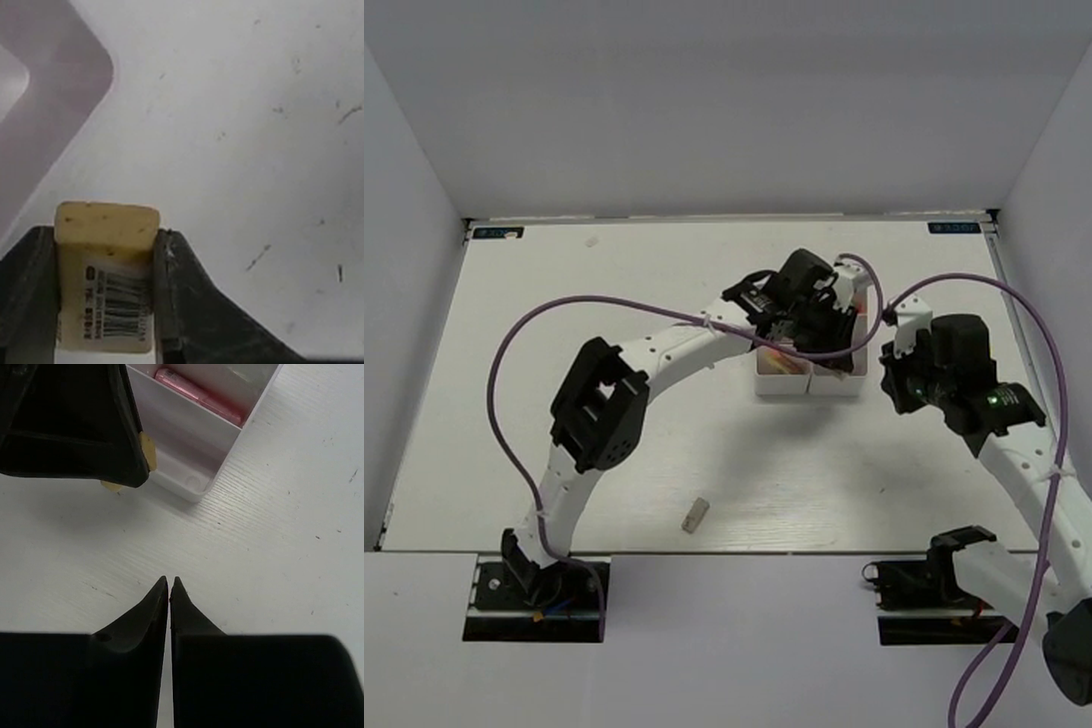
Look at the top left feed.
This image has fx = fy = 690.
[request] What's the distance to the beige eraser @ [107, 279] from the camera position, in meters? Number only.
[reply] 0.140
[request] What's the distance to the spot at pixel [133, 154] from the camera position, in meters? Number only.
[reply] 0.270
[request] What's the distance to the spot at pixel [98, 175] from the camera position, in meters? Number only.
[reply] 0.264
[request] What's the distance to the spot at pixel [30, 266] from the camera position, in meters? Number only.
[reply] 0.117
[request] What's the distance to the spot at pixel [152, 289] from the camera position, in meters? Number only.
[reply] 0.141
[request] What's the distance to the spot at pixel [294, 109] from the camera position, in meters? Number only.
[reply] 0.308
